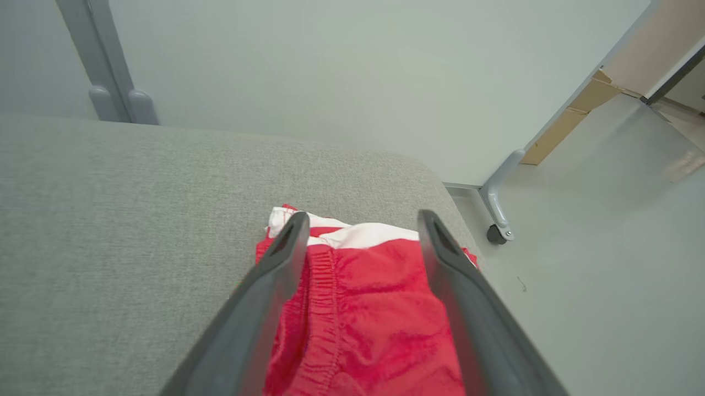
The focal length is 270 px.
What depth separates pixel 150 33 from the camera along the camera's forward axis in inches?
17.52

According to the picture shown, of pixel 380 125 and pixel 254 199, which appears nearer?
pixel 254 199

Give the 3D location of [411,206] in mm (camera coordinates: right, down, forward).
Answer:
(73, 11, 339)

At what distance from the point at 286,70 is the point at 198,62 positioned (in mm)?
160

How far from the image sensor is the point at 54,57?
17.33 inches

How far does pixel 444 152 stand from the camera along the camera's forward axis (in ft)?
2.536

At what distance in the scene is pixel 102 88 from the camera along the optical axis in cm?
49.7

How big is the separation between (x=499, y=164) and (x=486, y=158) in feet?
0.247

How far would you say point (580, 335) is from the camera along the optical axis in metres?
0.746

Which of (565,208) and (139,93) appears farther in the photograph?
(565,208)

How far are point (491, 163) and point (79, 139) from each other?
918 millimetres

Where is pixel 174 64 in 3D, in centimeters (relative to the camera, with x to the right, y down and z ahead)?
(-32.9, -24.6, 49.0)

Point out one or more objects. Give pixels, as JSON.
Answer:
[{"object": "garment", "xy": [374, 308]}, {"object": "castered leg", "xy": [498, 233]}]

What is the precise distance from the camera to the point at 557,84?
654mm

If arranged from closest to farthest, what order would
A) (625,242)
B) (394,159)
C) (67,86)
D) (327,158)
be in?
(327,158) → (394,159) → (67,86) → (625,242)

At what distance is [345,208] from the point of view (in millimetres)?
298

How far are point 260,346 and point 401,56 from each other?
58.9cm

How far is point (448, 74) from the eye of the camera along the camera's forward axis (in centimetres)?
58.9
